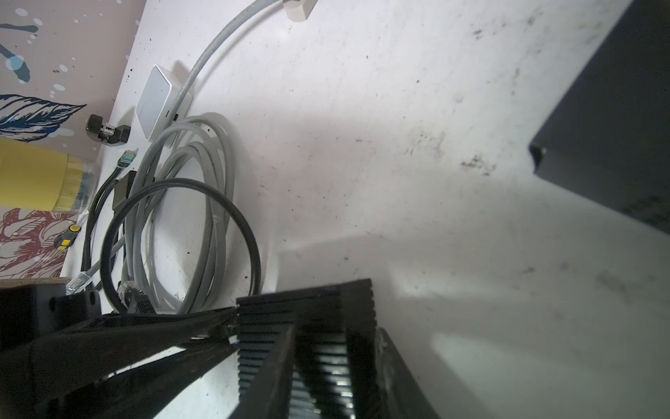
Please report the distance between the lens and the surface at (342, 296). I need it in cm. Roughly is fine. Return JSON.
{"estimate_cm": 9}
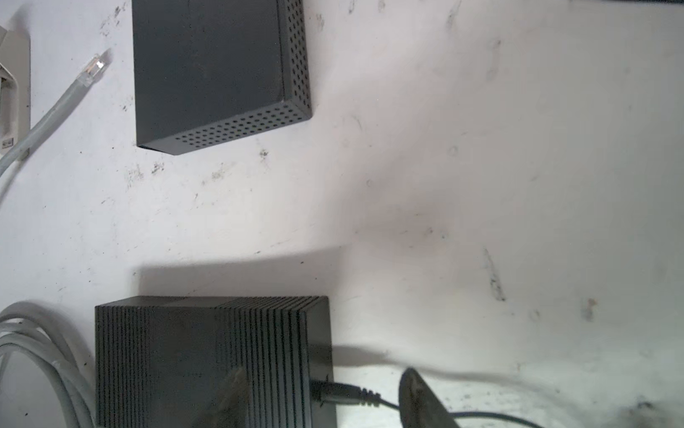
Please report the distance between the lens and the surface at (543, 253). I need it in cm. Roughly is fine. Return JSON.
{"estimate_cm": 12}
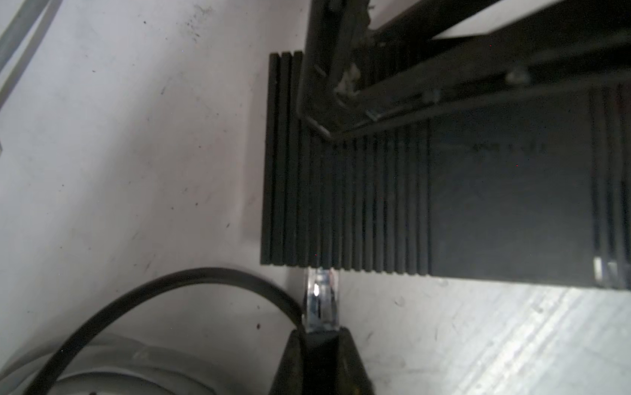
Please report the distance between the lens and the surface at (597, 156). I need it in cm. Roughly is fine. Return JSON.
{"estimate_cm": 7}
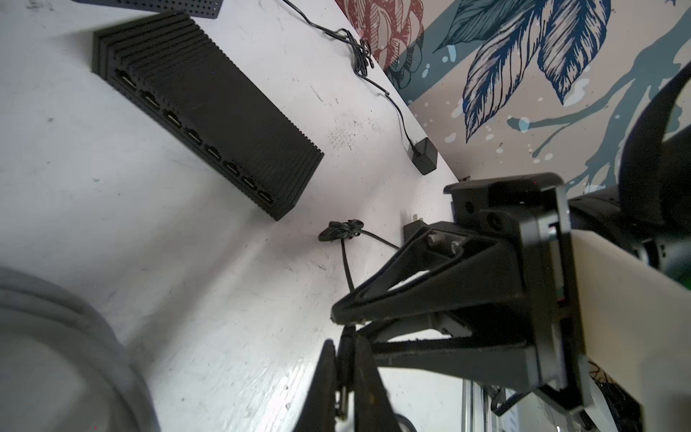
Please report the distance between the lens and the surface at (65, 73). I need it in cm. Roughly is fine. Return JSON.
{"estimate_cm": 14}
